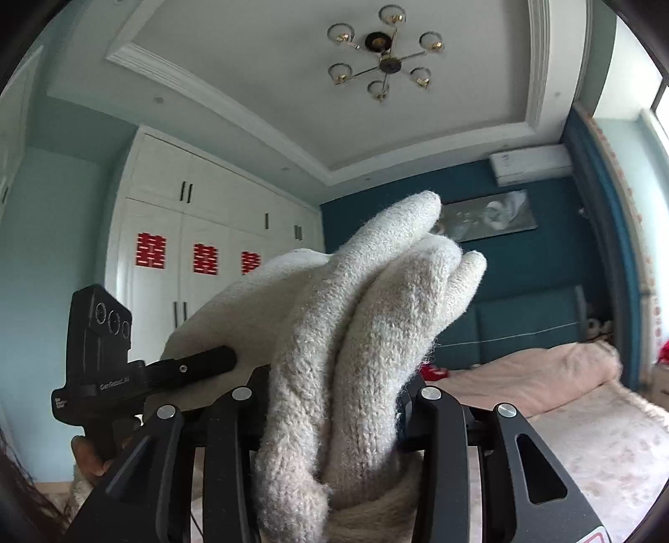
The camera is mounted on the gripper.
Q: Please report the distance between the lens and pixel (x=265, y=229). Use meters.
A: 2.114 meters
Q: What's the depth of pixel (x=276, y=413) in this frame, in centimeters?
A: 7.3 centimeters
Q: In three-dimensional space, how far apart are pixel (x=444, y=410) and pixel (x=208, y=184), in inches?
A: 80.4 inches
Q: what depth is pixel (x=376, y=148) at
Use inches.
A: 83.3 inches
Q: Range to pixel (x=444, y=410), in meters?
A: 0.070 meters
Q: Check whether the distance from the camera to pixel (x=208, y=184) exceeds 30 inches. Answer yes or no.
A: yes
